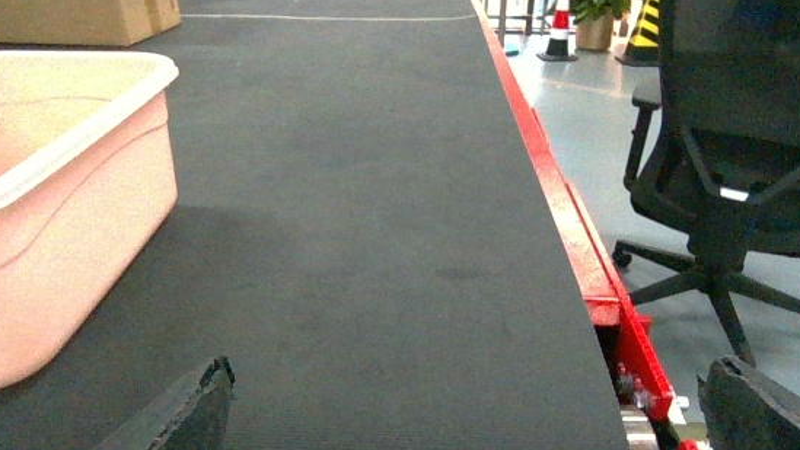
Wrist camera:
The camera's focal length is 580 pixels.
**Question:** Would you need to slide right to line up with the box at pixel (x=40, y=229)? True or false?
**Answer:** False

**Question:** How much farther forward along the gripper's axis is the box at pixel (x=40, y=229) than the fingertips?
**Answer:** It's 23.4 cm.

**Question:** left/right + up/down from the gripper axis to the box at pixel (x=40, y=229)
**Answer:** It's 24.3 cm to the left and 10.4 cm down.

